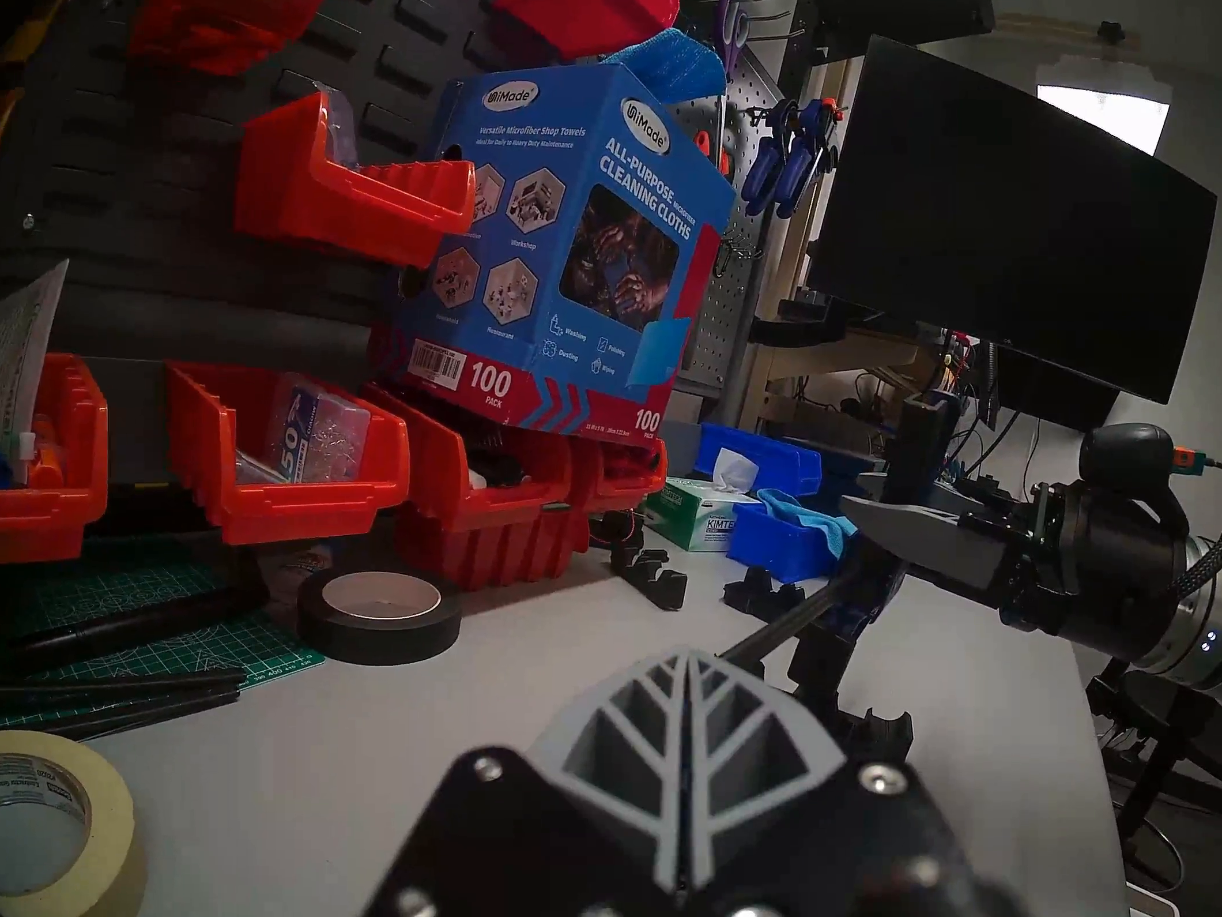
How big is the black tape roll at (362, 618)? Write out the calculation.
True size ≈ 10.2 cm
Edges: (298, 615), (460, 619)
Apparent size = √((460 − 298)² + (619 − 615)²) = 162 px
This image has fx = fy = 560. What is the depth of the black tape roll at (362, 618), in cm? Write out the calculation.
Distance = focal length × true size ÷ apparent size = 560 × 10.2 ÷ 162 = 35.3 cm
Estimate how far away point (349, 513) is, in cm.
30.3
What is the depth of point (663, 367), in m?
0.47
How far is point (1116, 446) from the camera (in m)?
0.25
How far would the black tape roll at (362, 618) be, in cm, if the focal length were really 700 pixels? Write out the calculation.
Distance = focal length × true size ÷ apparent size = 700 × 10.2 ÷ 162 = 44.1 cm
